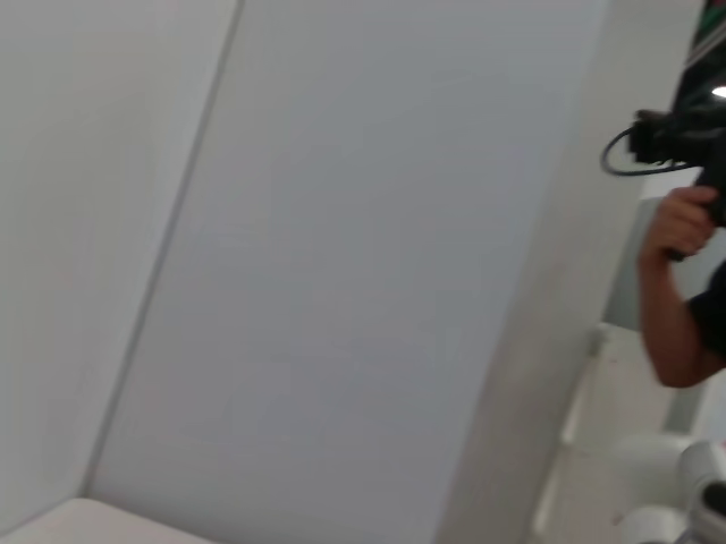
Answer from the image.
Pick the nearer of point 286,235 and point 134,81.
point 134,81

Pick the nearer of point 649,82 and point 209,482.
point 209,482

Between point 649,82 and point 209,482, how far is it? Measure in cm. Round it.
119 cm

Measure point 338,251 to point 134,81, straight line. Measure in cm. Round it.
27 cm

From where this photo was taken, how far away is point 338,251? Measure in cm. Round it.
74 cm

